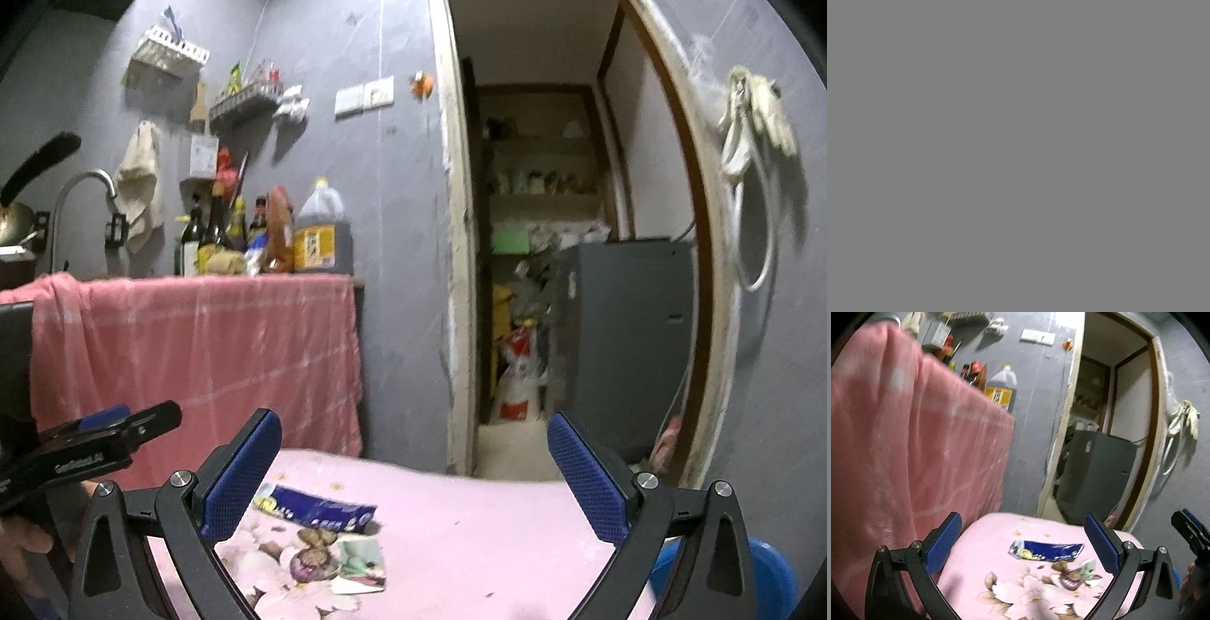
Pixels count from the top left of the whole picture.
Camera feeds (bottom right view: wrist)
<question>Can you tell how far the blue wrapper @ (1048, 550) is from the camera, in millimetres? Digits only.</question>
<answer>240</answer>
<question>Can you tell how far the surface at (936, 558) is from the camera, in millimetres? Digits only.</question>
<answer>63</answer>
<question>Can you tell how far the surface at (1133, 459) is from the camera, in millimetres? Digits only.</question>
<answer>1044</answer>
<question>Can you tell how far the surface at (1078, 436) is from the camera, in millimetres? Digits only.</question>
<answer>1334</answer>
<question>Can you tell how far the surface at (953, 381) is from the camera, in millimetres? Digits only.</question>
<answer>100</answer>
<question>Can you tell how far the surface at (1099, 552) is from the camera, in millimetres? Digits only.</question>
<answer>73</answer>
